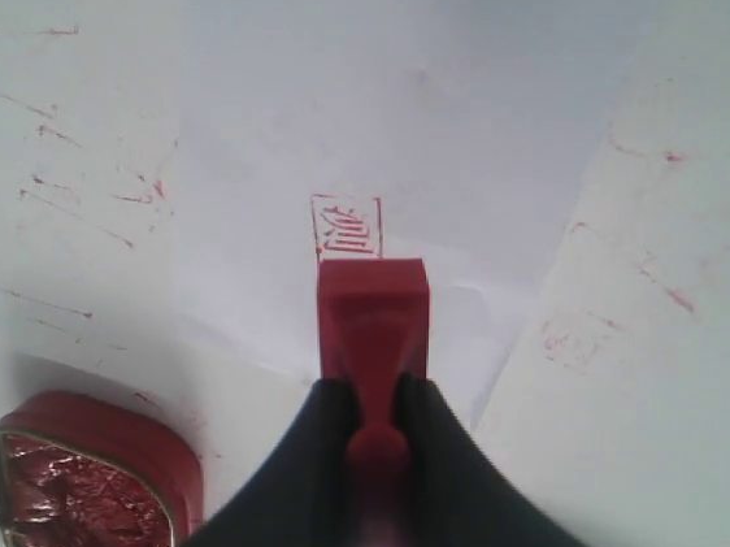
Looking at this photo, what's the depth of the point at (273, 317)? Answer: ~20.0 cm
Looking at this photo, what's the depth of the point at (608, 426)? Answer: ~18.7 cm
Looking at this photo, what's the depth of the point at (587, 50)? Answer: ~13.5 cm
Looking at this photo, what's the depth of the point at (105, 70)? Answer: ~17.1 cm
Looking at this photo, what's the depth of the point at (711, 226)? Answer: ~14.9 cm
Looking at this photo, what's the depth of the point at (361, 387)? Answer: ~10.7 cm
